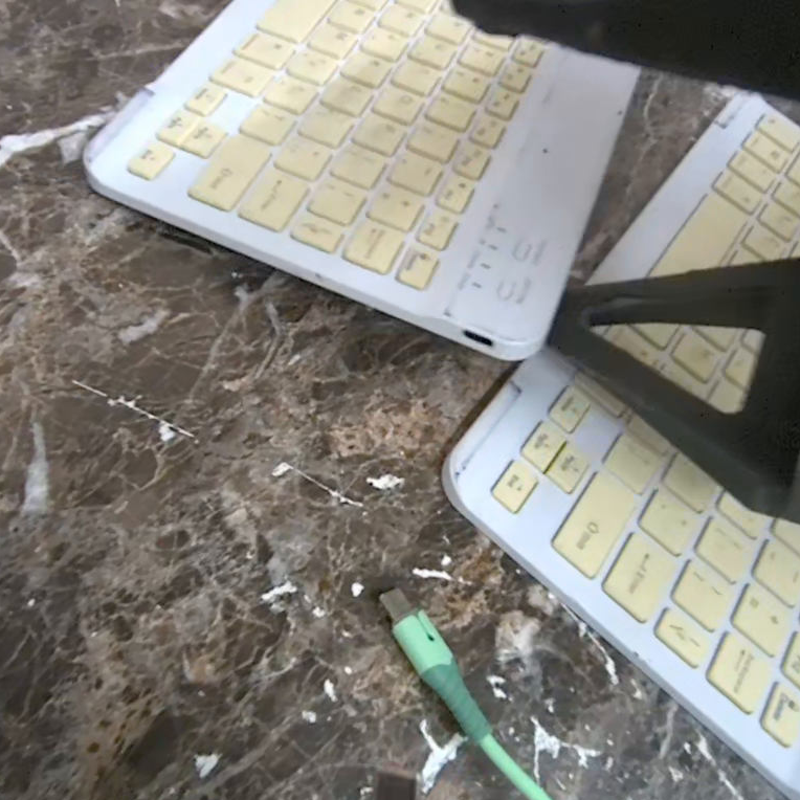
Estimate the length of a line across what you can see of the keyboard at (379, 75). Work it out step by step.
Real size: about 14.8 cm
Edge pixels: (223, 12), (604, 167)
Size in the image = sqrt((604 - 223)^2 + (167 - 12)^2) = 411 px
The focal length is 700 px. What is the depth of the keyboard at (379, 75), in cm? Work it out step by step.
Distance = focal length * real size / size in the image = 700 * 14.8 / 411 = 25.2 cm
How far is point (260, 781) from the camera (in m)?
0.16
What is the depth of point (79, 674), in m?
0.16
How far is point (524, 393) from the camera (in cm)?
21.3
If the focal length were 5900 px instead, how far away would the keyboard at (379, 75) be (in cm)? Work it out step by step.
Distance = focal length * real size / size in the image = 5900 * 14.8 / 411 = 212.5 cm
